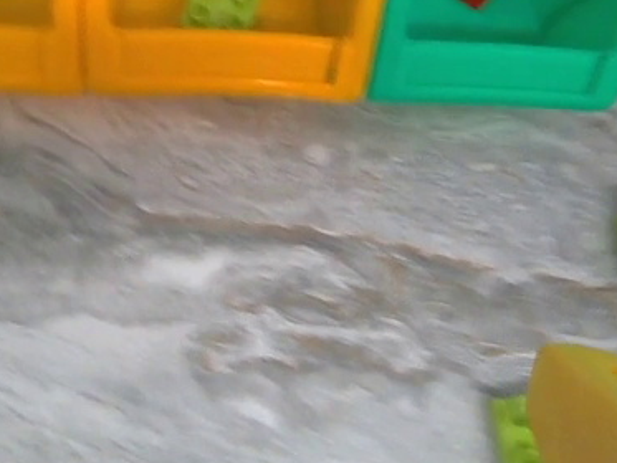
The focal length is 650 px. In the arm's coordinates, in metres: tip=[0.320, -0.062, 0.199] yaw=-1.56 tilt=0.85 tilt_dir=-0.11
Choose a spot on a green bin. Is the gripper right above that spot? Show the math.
Green bin: at (493, 70)
Where the gripper would land: (184, 399)
Error right in the image ≈ 0.130 m
Error up in the image ≈ 0.135 m
Image right, in the arm's axes = (cos(yaw), sin(yaw)) = (cos(-1.56), sin(-1.56)) = (0.011, -1.000)
Image up, in the arm's axes = (-sin(yaw), cos(yaw)) = (1.000, 0.011)
Move = error right × image right + error up × image up = 0.130 × (0.011, -1.000) + 0.135 × (1.000, 0.011) = (0.136, -0.129) m
Target = tip + move = (0.320, -0.062) + (0.136, -0.129) = (0.456, -0.191) m
Distance to move = √(0.136² + (-0.129)²) = 0.187 m
Lined up (within 0.02 m)? 0.187 ≥ 0.02, so no
